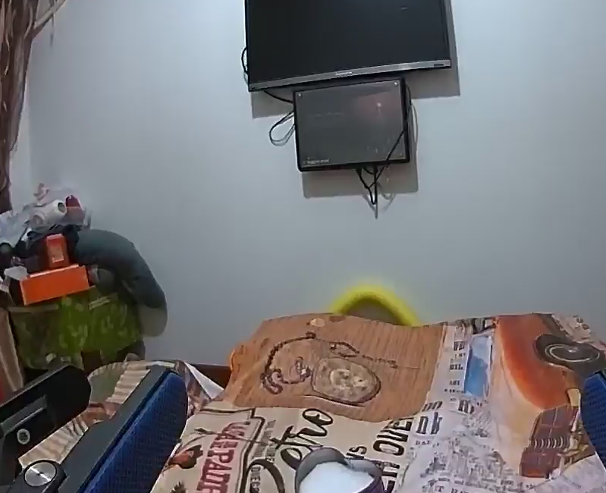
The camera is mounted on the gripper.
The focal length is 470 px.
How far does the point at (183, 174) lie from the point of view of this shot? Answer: 185 centimeters.
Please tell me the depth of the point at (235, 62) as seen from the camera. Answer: 171 centimeters.
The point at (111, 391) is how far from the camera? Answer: 123 centimeters.
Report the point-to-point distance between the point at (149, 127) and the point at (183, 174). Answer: 27 centimeters.
